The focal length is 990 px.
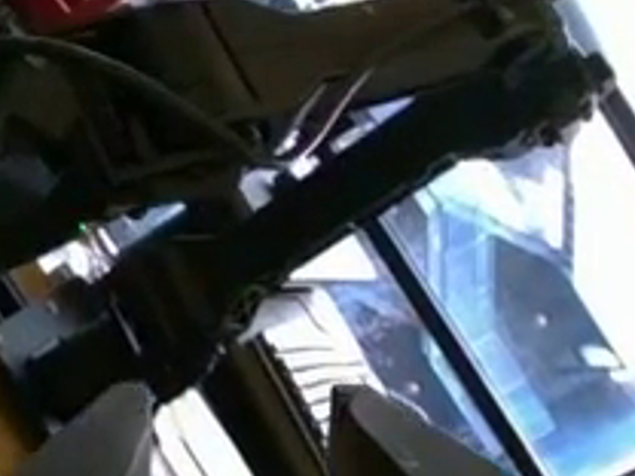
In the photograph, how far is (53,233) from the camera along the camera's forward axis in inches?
14.70

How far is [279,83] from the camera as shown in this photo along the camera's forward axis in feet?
1.424

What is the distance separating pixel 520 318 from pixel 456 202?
1.529ft

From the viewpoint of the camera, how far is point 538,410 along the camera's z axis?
3672 mm

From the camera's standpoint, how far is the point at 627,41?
3.473 metres

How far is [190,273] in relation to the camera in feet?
2.137

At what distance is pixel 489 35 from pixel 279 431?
0.569 metres

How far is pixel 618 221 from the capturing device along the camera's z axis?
11.733 feet

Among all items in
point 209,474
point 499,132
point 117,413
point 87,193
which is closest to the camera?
point 117,413

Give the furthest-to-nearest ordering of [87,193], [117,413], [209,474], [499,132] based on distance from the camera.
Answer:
[209,474] > [499,132] > [87,193] > [117,413]

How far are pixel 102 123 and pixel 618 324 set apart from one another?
3.427 m

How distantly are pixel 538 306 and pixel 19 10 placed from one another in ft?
10.724

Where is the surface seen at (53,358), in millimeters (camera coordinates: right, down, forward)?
(-186, 85, 672)

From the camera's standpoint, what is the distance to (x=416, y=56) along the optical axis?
0.490 meters

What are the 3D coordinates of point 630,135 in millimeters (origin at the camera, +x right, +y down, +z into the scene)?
(1014, -338, 3522)

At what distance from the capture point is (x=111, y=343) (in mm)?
672

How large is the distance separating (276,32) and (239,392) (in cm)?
60.3

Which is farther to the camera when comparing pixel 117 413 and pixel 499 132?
pixel 499 132

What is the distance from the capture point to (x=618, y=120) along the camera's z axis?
3.509 m

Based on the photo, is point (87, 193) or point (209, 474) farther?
point (209, 474)

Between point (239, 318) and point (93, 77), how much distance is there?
1.017 ft

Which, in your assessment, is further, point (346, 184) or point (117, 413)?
point (346, 184)

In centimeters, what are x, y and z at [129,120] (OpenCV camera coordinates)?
(-7.7, -4.7, 39.3)
